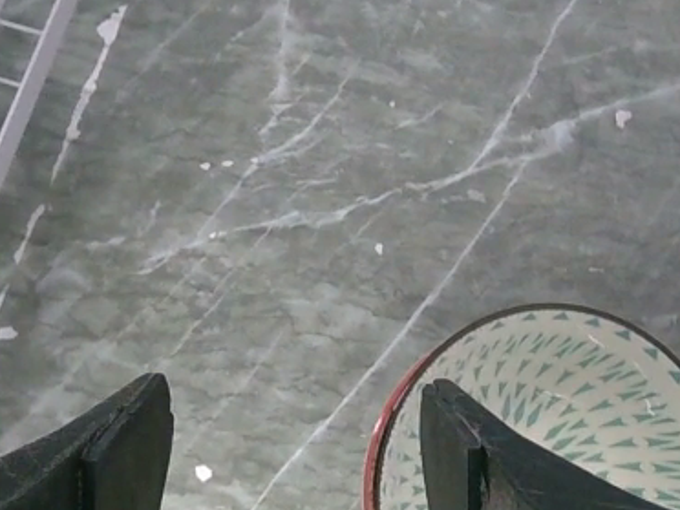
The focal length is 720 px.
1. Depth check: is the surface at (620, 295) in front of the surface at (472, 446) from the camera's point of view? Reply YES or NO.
NO.
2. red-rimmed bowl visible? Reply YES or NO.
YES.
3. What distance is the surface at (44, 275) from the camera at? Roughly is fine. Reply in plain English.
The surface at (44, 275) sits about 13 inches away.
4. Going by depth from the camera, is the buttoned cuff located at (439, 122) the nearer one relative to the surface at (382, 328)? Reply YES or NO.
I'd need a view that shows the buttoned cuff, and this one doesn't.
